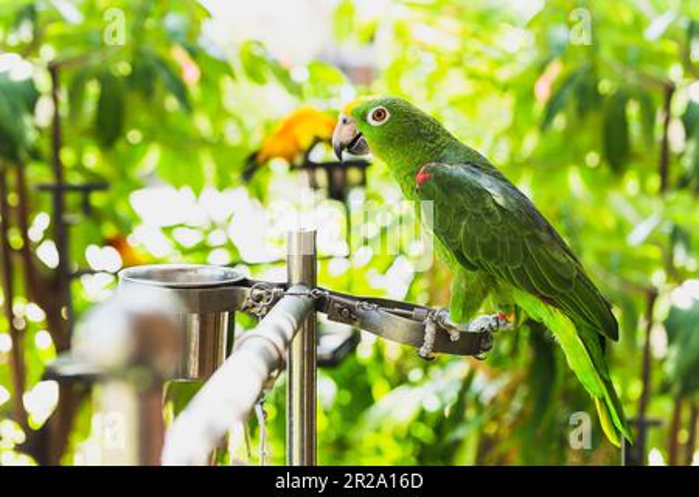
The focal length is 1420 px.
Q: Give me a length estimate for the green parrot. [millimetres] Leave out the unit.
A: 384
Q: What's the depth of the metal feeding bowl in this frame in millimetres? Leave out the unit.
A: 1089
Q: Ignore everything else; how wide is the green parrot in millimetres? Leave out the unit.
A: 106
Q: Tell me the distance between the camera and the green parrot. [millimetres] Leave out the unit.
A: 1263
